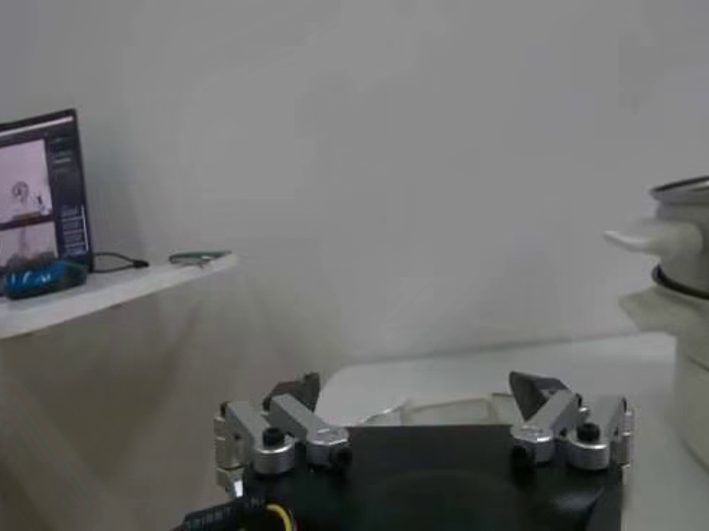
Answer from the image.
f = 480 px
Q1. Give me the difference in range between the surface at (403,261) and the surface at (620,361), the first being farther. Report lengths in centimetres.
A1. 15.3 cm

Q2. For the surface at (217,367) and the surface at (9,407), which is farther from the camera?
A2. The surface at (9,407)

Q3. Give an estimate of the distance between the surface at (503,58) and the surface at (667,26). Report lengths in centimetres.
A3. 21.1 cm

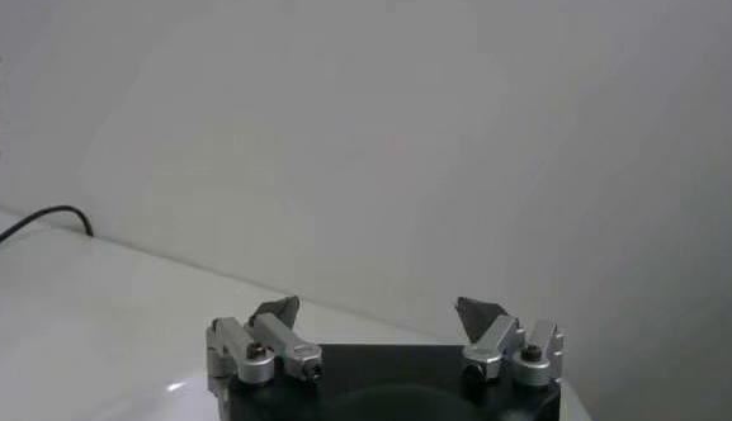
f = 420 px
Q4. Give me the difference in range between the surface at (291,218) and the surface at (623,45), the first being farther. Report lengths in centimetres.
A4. 9.6 cm

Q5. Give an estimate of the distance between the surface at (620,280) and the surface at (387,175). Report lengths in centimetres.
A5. 28.4 cm

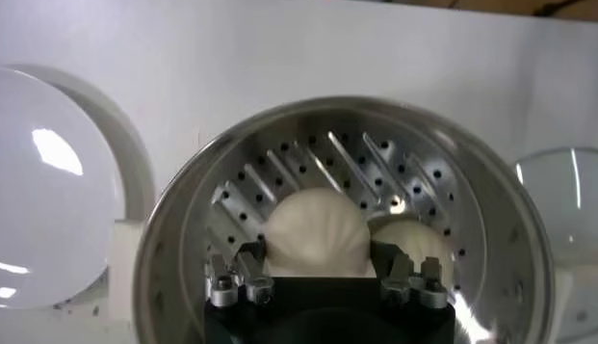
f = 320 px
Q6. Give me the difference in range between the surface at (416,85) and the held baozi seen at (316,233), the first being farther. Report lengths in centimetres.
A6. 19.1 cm

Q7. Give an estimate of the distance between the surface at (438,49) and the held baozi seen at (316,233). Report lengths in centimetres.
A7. 31.9 cm

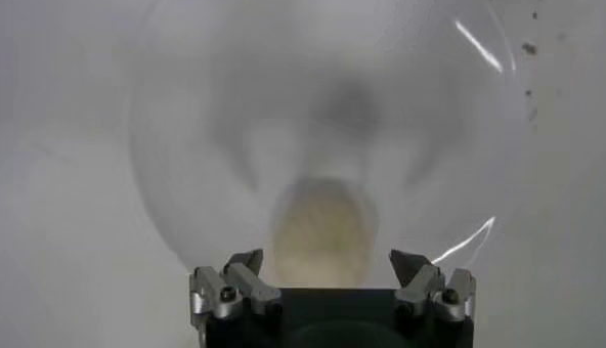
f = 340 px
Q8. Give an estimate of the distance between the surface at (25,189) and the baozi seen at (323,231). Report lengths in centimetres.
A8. 24.6 cm

